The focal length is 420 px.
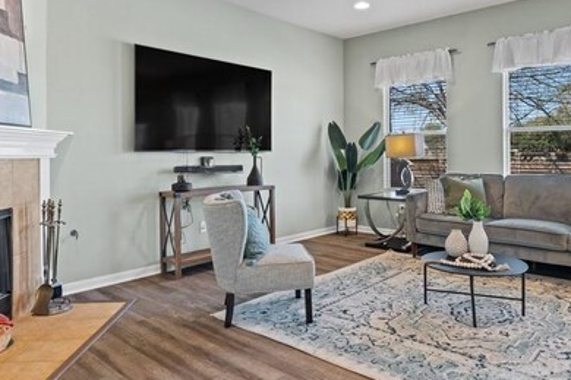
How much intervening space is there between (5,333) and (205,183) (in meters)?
2.43

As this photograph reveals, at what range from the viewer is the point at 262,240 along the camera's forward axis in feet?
9.94

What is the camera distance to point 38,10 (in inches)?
130

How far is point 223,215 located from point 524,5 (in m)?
4.12

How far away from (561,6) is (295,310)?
4.14m

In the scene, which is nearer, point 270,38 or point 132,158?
point 132,158

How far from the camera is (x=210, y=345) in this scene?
2642mm

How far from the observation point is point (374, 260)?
444 centimetres

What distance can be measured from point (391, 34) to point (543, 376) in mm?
4722

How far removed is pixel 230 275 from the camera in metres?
2.87

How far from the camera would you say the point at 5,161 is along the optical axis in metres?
2.76

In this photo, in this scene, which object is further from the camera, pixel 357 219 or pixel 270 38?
pixel 357 219

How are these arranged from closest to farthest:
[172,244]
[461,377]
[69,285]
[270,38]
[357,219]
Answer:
[461,377] < [69,285] < [172,244] < [270,38] < [357,219]

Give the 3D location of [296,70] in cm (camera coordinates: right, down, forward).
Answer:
(16, -160, 555)

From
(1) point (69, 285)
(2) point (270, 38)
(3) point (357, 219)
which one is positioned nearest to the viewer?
(1) point (69, 285)

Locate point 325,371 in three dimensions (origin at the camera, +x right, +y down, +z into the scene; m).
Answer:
(0.22, 0.96, 2.29)

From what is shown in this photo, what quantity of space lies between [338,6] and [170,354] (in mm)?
3998

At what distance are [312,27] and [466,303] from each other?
4055 mm

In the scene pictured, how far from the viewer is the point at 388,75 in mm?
5625

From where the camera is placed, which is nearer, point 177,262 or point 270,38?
point 177,262

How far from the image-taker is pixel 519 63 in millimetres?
4435

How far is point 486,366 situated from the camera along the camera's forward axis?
225 centimetres

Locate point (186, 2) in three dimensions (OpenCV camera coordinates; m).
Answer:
(-1.00, -1.94, 4.31)
